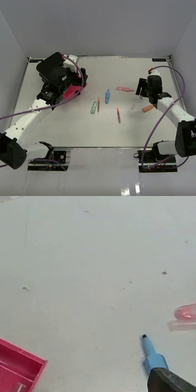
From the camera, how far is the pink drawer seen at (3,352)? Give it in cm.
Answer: 33.7 cm
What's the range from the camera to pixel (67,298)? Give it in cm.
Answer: 48.2 cm
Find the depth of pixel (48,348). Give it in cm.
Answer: 43.8 cm
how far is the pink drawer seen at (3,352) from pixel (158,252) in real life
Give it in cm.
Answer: 30.5 cm
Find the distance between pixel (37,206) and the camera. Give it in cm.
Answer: 56.4 cm
